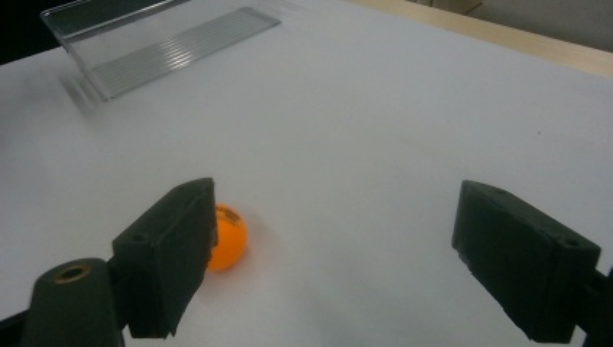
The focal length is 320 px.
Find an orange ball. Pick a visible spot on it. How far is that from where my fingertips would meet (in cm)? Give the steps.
Where the fingertips would meet: at (330, 191), depth ≈ 11.2 cm
Orange ball: at (229, 249), depth ≈ 17.9 cm
Forward = object depth − fingertip depth = 17.9 − 11.2 = 6.7 cm
Right of the fingertips ≈ -5.3 cm
Down from the fingertips ≈ 3.7 cm
Total distance = √(forward² + right² + down²) = √(6.7² + (-5.3)² + 3.7²) = 9.3 cm
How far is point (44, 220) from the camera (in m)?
0.24
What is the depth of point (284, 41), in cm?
40.2
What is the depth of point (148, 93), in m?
0.35
